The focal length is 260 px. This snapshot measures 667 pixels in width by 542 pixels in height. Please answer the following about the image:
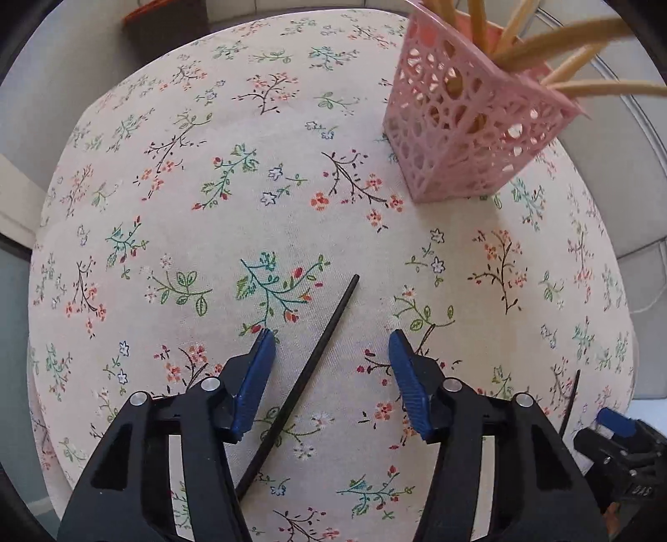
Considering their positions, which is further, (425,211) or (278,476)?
(425,211)

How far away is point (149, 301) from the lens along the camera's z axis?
0.12 meters

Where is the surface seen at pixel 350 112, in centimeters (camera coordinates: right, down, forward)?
(1.2, -11.8, 16.3)

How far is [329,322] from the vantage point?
125 millimetres

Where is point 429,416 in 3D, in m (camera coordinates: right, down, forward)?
(0.030, 0.046, 0.068)

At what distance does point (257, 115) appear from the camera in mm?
157

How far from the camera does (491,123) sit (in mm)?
77

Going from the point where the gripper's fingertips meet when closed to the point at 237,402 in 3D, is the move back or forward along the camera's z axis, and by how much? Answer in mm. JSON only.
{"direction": "back", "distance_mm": 59}

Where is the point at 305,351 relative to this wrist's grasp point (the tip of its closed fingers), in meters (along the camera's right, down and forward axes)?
(-0.013, 0.004, -0.009)

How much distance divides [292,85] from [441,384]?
8.71 inches

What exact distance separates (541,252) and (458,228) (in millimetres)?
80

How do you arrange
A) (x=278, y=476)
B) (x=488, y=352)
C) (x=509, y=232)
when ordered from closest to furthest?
(x=278, y=476) < (x=488, y=352) < (x=509, y=232)

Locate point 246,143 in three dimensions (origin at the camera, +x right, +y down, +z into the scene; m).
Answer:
(-0.059, -0.086, 0.150)

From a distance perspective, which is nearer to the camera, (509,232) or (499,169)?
(499,169)

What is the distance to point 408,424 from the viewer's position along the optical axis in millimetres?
115

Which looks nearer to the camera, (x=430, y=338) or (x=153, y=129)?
(x=430, y=338)

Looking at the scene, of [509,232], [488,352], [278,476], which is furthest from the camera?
[509,232]

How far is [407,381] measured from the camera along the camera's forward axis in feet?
0.29

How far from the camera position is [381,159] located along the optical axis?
0.503 ft

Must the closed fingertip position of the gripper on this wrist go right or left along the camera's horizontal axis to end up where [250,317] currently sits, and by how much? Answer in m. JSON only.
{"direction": "left", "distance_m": 0.042}

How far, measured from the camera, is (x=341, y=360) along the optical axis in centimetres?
12.2

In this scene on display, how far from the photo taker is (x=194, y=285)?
0.12 metres

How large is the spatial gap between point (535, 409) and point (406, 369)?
0.175ft

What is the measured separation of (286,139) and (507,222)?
0.16m

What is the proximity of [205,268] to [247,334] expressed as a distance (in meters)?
0.04

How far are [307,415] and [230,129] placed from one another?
188 millimetres

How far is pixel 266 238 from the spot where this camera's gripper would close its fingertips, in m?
0.06
